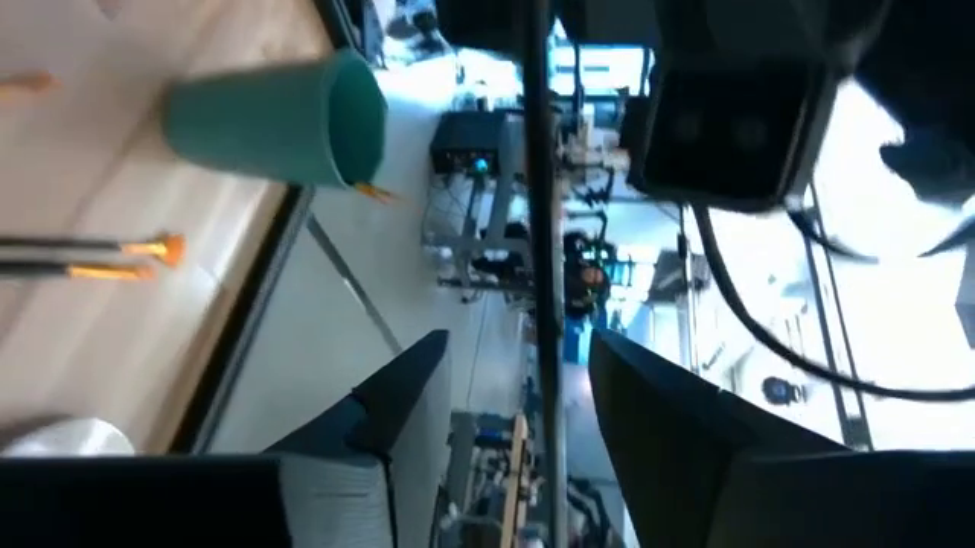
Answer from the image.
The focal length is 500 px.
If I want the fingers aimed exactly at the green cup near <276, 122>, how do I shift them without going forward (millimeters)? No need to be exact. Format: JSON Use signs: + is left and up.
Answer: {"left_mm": 131, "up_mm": 35}
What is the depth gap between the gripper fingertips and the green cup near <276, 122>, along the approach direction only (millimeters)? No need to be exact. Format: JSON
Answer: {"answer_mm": 200}
